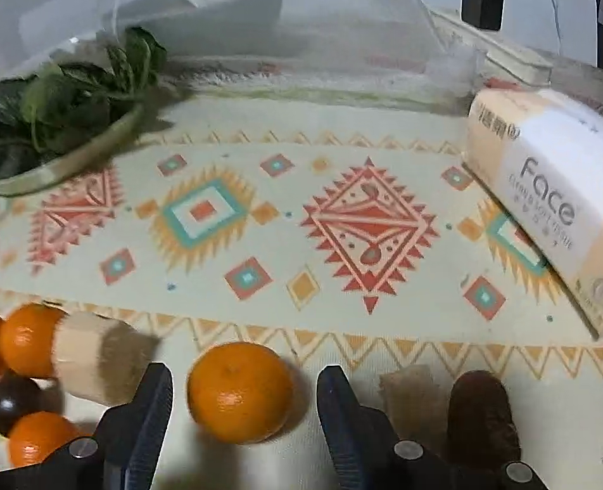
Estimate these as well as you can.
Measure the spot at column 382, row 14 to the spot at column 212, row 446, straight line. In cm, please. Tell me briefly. Approximately 30.7 centimeters.
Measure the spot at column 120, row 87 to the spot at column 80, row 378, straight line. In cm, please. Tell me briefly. Approximately 22.7 centimeters.
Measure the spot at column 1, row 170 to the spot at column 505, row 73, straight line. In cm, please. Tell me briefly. Approximately 49.0 centimeters.
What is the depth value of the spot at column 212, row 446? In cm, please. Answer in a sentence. I'd say 12.7 centimeters.
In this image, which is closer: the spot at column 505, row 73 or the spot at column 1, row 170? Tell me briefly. The spot at column 1, row 170, it seems.
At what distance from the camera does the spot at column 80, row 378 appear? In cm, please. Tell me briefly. About 11.9 centimeters from the camera.
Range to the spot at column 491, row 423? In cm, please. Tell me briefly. 10.6 centimeters, roughly.
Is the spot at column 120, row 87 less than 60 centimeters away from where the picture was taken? yep
